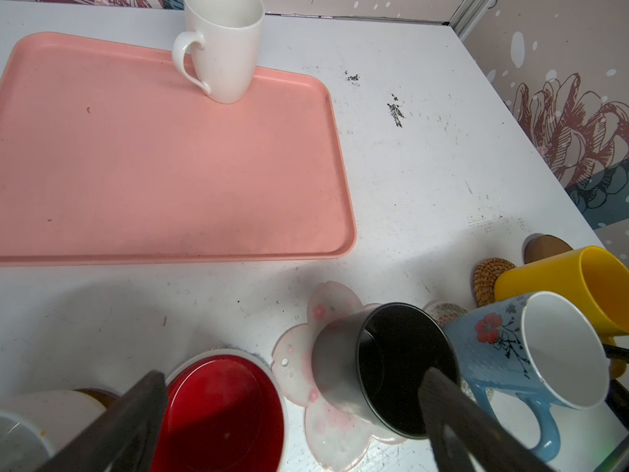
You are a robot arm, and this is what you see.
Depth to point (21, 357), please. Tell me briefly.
The camera is 19.2 cm from point (21, 357).
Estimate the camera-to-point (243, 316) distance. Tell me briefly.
Roughly 25.9 cm.
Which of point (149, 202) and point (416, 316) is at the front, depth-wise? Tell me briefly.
The closer one is point (416, 316).
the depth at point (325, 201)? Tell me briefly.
The depth is 33.7 cm.
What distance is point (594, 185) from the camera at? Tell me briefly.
Looks like 53.6 cm.
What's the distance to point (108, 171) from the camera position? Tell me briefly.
Approximately 26.0 cm.
